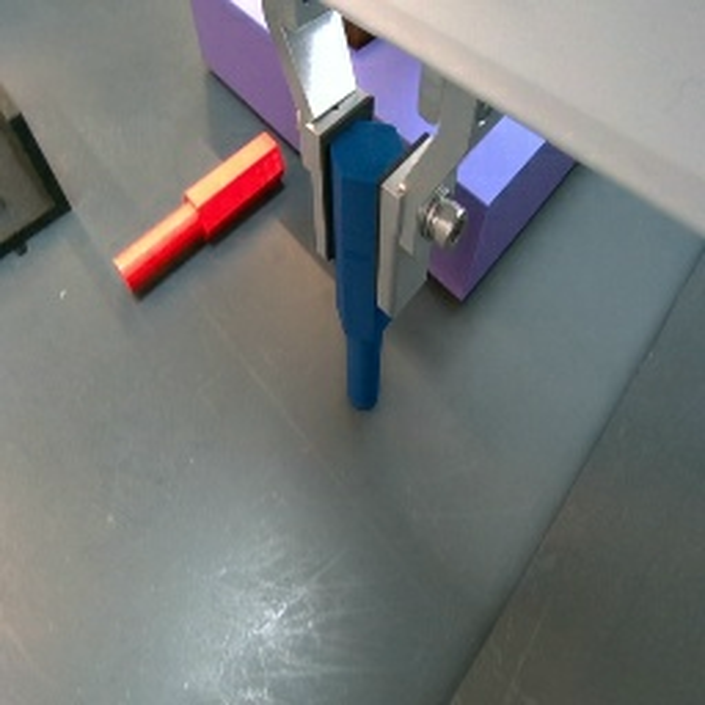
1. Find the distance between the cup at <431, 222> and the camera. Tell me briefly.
I don't see any cup in this image.
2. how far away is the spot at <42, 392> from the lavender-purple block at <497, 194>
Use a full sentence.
The segment joining the lavender-purple block at <497, 194> and the spot at <42, 392> has a length of 8.6 in.
